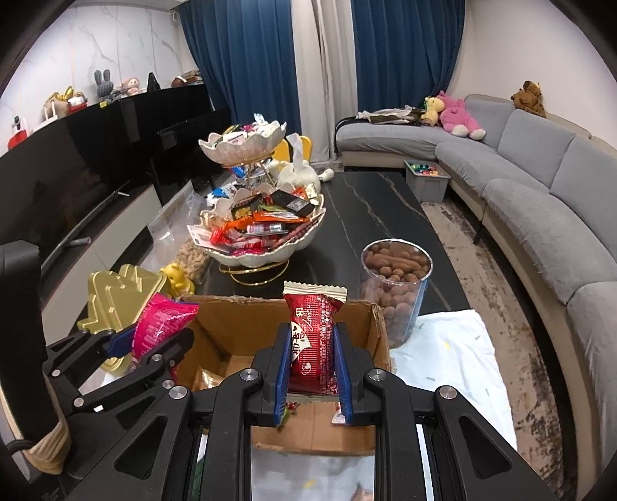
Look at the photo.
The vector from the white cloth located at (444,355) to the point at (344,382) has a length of 12.7 in.
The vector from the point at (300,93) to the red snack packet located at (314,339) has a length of 96.1 in.
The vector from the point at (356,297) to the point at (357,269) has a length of 2.9 in.
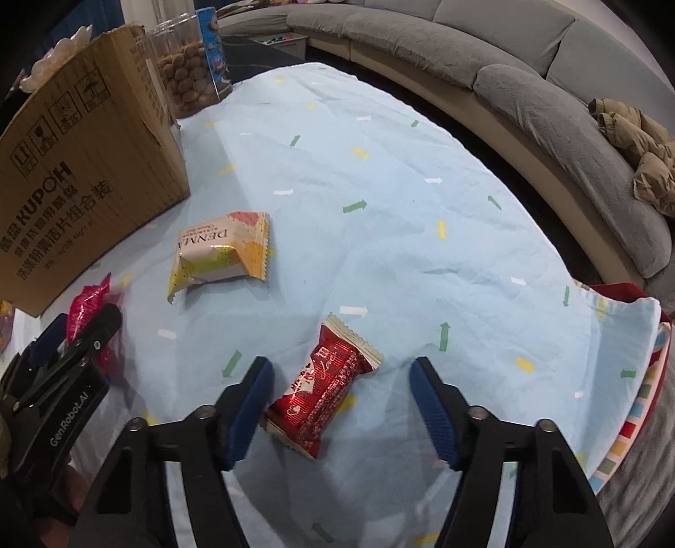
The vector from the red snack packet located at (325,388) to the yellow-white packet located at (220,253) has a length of 3.2 in.
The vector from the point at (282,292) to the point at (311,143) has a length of 5.1 in.
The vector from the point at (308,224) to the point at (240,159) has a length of 3.8 in.
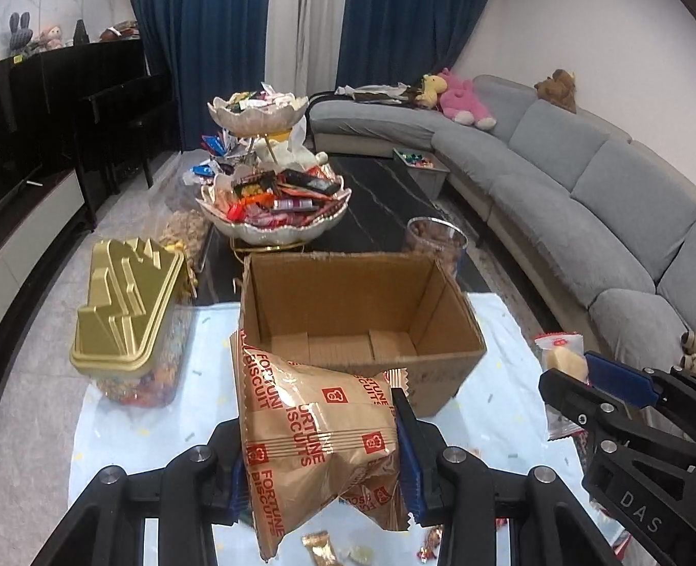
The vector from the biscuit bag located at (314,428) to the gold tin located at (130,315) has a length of 12.1 in.
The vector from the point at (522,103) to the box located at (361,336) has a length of 88.2 in.
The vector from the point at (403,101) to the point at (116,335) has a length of 87.3 in.
